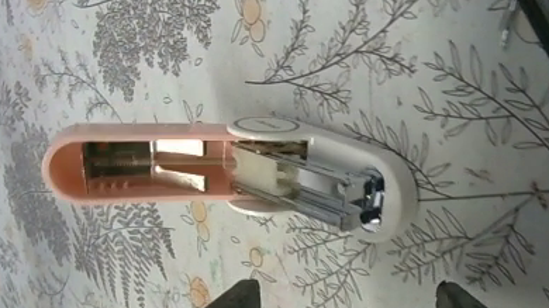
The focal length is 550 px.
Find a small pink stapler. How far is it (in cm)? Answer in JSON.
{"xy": [265, 165], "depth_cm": 17.0}
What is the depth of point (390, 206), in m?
0.16
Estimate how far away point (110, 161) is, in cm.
16.5
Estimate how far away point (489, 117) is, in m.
0.14
